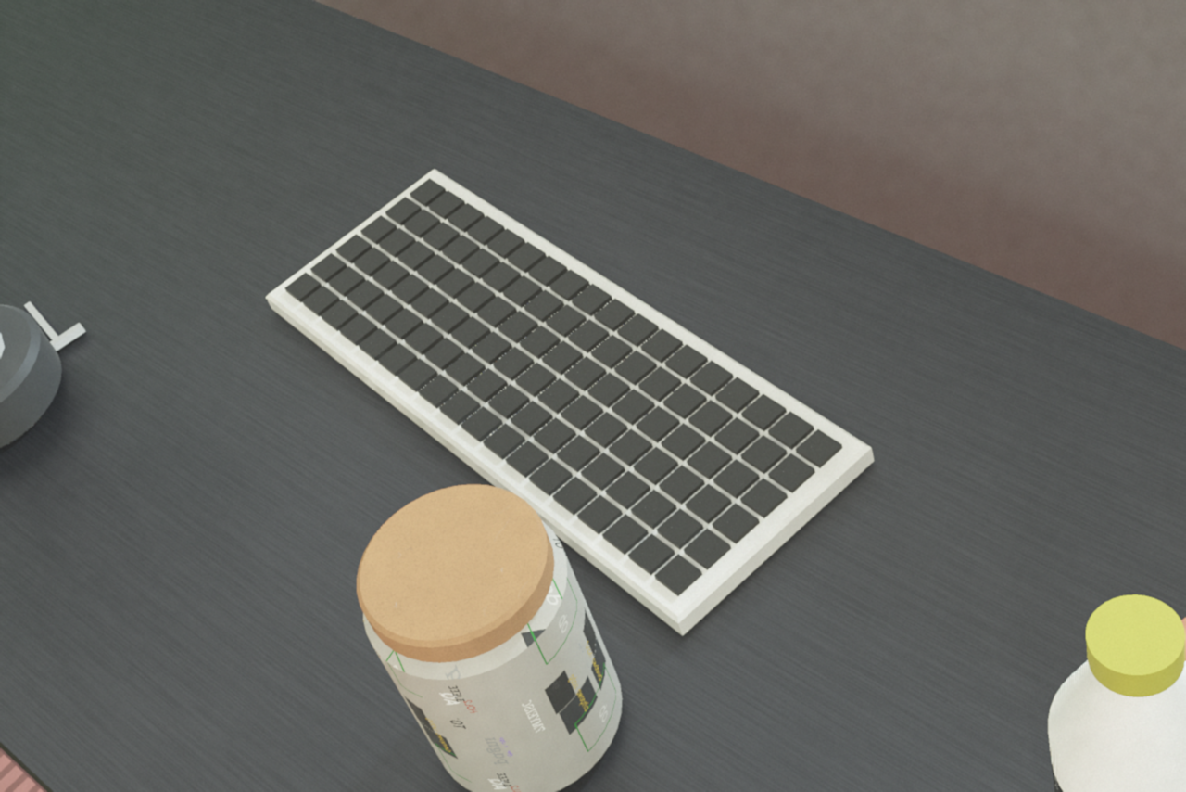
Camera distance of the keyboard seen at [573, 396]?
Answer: 926 millimeters
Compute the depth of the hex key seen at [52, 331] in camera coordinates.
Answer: 1079 millimeters
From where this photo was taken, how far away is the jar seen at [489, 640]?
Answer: 709 millimeters
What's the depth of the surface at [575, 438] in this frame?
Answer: 907 millimeters
